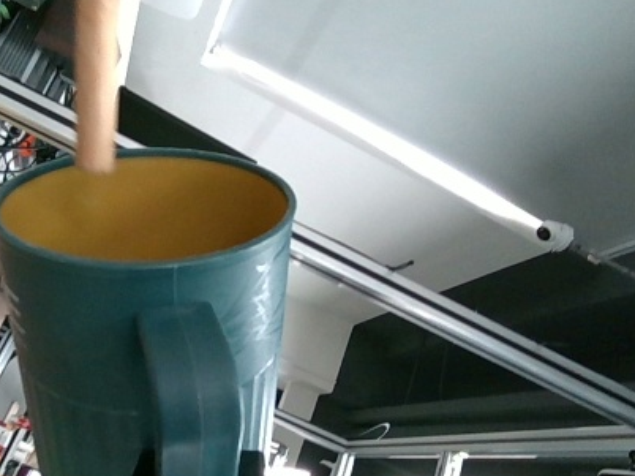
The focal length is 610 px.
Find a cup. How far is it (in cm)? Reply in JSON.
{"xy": [144, 271], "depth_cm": 13.1}
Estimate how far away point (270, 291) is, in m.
0.15
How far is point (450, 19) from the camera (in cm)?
273.0
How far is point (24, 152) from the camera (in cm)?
113.7
